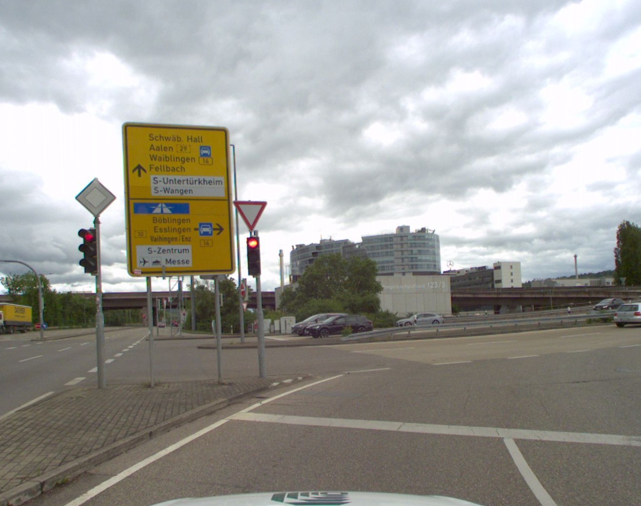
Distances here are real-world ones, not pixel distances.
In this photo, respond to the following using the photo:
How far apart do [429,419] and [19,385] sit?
10045 mm

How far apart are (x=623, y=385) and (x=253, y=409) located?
727 centimetres

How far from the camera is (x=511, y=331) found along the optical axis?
28.6m

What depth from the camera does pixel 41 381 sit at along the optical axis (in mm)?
11768

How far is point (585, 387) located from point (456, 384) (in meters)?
2.42

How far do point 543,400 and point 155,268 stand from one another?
7.87 meters

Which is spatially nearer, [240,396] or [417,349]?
[240,396]

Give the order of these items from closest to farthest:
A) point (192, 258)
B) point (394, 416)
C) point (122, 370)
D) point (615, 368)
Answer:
1. point (394, 416)
2. point (192, 258)
3. point (615, 368)
4. point (122, 370)

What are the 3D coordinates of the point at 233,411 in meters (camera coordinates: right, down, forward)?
(-1.37, 2.46, 7.13)

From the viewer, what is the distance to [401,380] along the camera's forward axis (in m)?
10.5

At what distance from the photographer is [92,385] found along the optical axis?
33.4ft

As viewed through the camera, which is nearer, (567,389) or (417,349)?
(567,389)

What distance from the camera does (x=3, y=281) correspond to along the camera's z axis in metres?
76.3

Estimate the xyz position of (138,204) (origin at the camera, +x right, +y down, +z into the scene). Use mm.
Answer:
(-3880, -1003, 10069)

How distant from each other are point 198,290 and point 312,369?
2071 inches

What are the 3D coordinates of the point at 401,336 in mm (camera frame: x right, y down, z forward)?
(4640, 4796, 27076)

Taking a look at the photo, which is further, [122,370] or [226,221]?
[122,370]

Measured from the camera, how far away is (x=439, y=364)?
540 inches

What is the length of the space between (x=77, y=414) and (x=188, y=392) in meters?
2.29

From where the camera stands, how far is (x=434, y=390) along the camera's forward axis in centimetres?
897

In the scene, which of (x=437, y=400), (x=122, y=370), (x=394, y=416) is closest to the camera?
(x=394, y=416)

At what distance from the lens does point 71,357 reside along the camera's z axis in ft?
62.4

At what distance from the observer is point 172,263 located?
10.1 m
